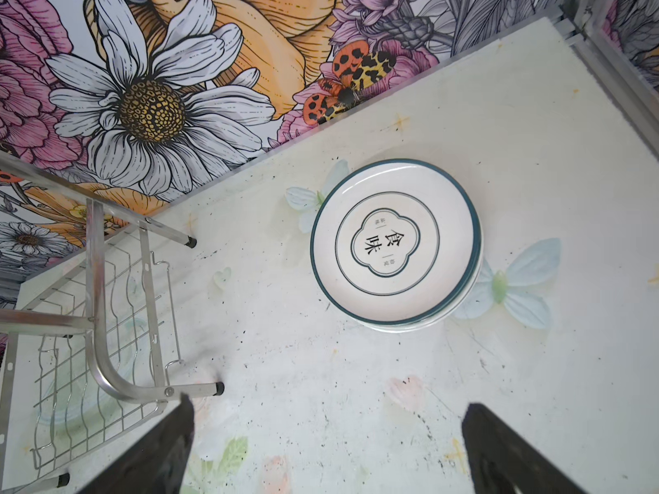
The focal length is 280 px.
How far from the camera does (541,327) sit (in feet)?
0.846

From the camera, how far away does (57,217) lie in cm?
54.1

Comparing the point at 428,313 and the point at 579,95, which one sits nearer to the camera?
the point at 428,313

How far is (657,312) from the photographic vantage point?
232 mm

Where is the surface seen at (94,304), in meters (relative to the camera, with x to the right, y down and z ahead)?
(-0.234, 0.053, 0.273)

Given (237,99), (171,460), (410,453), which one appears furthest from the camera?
(237,99)

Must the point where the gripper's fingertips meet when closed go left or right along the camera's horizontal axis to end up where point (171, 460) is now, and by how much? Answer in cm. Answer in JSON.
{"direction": "left", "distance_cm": 4.4}

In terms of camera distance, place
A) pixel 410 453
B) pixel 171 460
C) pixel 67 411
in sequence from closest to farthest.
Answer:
pixel 171 460
pixel 410 453
pixel 67 411

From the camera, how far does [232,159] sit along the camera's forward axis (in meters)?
0.501

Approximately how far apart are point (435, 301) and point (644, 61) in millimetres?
371

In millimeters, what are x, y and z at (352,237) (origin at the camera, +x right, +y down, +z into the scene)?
(28, -9, 339)

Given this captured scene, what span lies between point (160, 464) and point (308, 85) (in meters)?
0.439

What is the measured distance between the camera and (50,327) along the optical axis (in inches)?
9.19

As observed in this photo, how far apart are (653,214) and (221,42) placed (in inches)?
18.88

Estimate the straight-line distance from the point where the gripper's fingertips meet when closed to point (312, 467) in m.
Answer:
0.261

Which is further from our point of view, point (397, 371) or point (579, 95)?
point (579, 95)

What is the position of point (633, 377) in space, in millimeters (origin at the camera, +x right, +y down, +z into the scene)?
(251, 100, 224)

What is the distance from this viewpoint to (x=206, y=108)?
41.2 cm

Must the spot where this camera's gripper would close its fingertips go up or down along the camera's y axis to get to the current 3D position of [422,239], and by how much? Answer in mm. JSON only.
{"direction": "up", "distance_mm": 62}

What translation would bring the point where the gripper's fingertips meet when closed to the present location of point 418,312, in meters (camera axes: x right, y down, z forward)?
(0.090, 0.007, 0.184)

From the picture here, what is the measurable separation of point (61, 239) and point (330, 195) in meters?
0.630

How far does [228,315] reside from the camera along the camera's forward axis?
1.300 ft

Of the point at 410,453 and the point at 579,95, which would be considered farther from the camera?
the point at 579,95

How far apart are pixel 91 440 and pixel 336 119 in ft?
1.998

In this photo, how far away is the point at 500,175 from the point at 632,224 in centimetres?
12.0

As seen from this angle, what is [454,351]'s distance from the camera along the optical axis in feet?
0.912

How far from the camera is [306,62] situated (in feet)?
1.265
